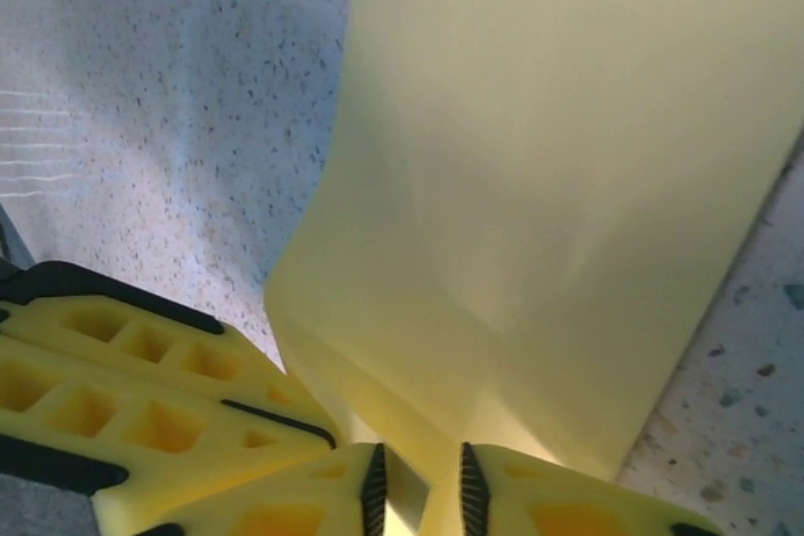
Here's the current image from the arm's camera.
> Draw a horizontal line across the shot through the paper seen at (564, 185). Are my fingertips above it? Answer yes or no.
no
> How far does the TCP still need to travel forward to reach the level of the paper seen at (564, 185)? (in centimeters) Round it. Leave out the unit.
2
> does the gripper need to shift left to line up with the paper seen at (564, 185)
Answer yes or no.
no
